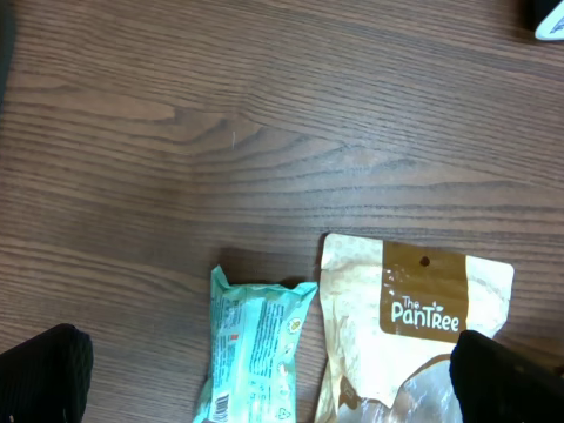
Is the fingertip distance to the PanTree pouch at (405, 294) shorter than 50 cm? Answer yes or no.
Yes.
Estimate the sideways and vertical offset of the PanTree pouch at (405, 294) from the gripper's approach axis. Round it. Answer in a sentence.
It's 10 cm right and 10 cm down in the gripper's frame.
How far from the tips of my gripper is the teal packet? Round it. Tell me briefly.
Distance from the fingertips to the teal packet: 18 cm.
